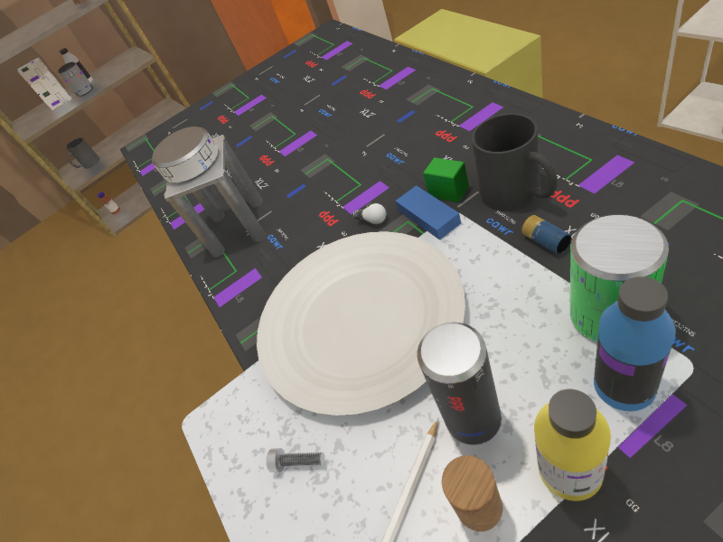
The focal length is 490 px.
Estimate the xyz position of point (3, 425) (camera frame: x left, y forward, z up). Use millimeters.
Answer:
(1240, 1699, -536)

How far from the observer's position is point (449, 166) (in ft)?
2.120

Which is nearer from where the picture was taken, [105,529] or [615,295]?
[615,295]

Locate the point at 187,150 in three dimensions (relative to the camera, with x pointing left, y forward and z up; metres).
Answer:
(0.229, 0.646, 0.159)

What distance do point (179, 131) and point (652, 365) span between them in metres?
0.631

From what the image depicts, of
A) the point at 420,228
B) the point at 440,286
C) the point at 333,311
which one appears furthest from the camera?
the point at 420,228

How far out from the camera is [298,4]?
1.604m

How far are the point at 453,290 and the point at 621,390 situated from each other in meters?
0.198

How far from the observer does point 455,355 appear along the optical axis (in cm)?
36.9

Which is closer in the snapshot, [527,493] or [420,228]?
[527,493]

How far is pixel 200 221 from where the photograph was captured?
27.58 inches

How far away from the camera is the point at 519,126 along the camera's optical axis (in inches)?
23.80

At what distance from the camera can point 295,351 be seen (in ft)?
1.890

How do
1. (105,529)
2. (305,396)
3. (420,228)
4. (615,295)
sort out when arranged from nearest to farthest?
1. (615,295)
2. (305,396)
3. (420,228)
4. (105,529)

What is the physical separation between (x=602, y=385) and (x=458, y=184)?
0.317 m

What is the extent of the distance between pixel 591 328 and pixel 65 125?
8.790ft

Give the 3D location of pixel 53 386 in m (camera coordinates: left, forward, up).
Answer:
(1.095, 1.748, -0.410)

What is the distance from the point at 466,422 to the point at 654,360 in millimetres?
151

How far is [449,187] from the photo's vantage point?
0.649 m

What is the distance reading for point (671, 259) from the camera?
0.516 m

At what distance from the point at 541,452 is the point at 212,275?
20.53 inches

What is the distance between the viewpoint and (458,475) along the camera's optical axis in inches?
14.86

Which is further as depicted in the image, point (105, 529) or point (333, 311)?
point (105, 529)
